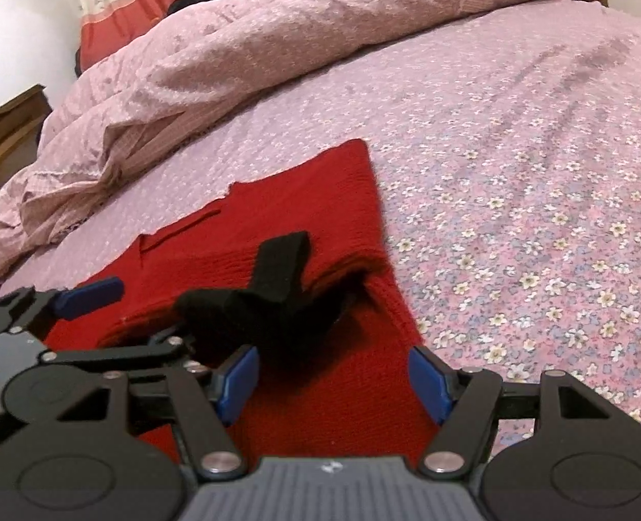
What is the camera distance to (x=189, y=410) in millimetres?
74

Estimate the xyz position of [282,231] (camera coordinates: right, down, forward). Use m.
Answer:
(-0.029, -0.023, 0.295)

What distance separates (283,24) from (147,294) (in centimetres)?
53.8

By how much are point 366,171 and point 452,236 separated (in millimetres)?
97

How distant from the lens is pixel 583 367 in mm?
149

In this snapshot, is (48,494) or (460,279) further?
(460,279)

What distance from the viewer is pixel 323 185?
31.3 cm

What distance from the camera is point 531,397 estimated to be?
0.081m

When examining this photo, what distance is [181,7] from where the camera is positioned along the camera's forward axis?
1931 millimetres

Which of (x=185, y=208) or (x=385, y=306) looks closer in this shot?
(x=385, y=306)

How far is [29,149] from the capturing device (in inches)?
57.80

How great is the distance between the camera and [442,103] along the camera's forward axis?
0.377 metres

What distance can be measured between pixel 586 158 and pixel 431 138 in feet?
0.490

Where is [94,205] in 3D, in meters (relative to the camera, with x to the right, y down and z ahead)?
(-0.485, -0.116, 0.710)

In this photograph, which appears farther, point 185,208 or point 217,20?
point 217,20

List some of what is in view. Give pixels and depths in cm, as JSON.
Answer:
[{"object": "pink floral bed", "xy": [559, 189], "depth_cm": 22.4}]

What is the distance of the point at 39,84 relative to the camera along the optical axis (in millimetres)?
1649

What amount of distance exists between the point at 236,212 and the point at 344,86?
29.7 cm
